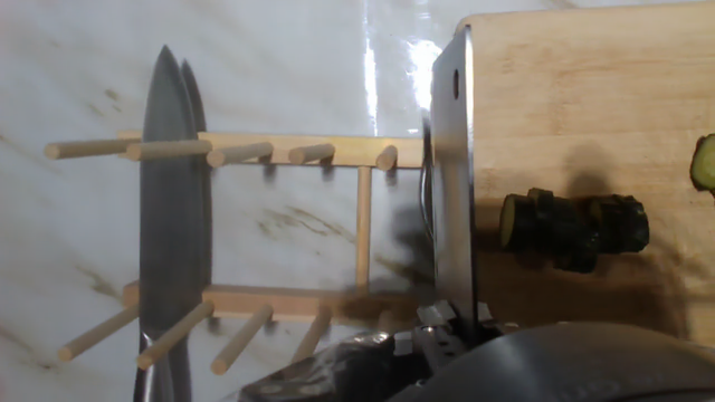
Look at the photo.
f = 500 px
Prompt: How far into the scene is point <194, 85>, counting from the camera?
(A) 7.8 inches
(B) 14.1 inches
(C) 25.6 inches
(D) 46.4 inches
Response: B

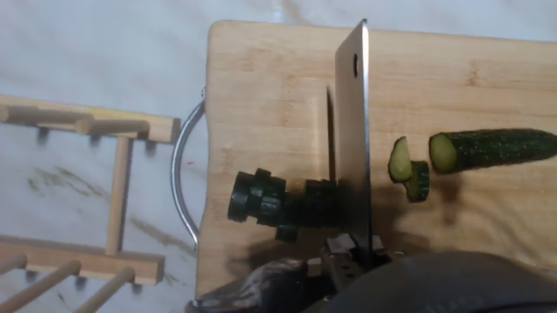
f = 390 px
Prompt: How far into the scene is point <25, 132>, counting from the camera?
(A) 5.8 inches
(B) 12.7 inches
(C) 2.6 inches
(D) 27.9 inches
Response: B

